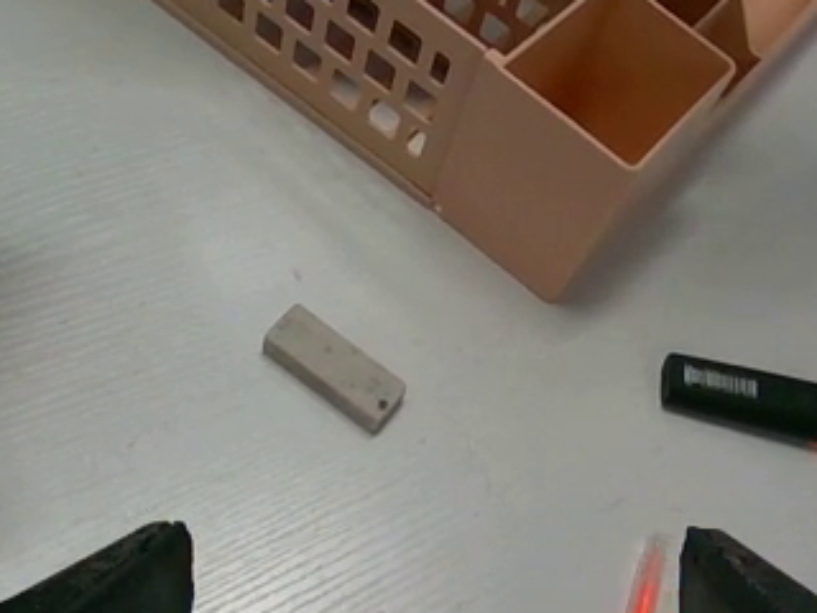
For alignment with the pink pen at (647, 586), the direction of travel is right.
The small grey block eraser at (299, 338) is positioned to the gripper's left.
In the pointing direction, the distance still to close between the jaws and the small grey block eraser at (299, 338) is 19 cm.
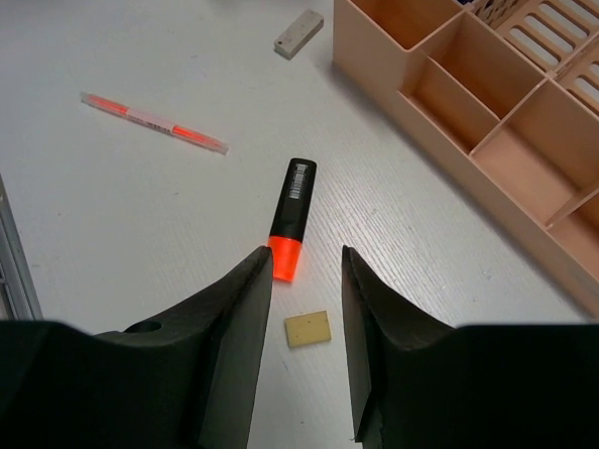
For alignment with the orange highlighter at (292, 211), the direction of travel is left.
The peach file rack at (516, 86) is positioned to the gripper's right.
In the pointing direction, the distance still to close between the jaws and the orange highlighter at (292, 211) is 12 cm.
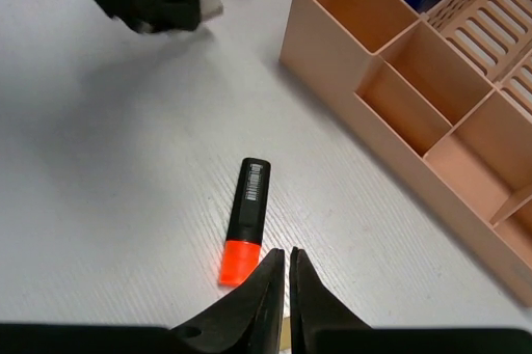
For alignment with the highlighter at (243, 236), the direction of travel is left.
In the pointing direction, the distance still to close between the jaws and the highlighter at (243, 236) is 10 cm.
